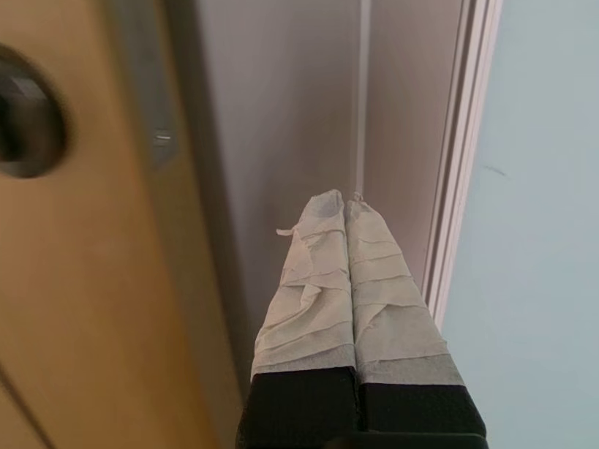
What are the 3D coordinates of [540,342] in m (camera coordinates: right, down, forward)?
(0.206, 0.101, 0.405)

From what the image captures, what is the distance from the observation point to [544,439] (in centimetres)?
47.9

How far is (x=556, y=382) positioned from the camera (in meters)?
0.428

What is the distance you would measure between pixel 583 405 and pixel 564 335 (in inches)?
3.77

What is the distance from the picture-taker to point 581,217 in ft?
1.085

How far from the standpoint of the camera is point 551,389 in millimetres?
435

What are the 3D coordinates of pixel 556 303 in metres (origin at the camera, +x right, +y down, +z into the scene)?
(0.204, 0.063, 0.378)

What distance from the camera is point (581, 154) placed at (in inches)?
12.06

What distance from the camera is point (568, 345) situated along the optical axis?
39.9cm

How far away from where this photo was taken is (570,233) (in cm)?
34.0

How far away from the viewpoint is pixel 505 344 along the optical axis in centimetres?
41.7

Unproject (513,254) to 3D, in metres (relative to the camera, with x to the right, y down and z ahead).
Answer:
(0.162, 0.023, 0.362)

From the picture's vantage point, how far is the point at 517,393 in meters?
0.451
